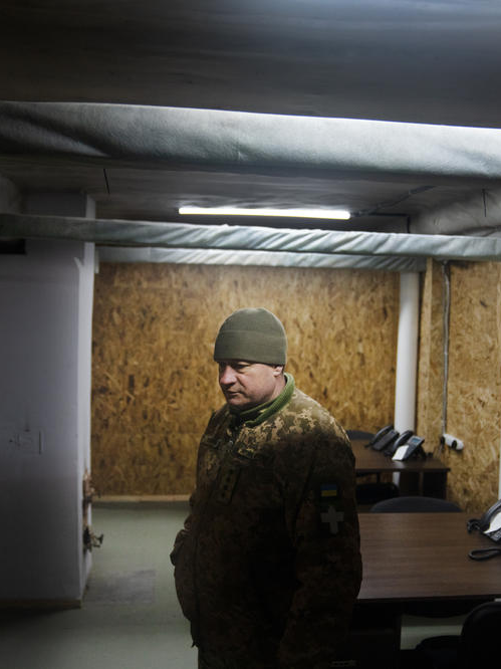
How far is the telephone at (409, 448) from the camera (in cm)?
546.1
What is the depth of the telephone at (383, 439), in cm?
594.3
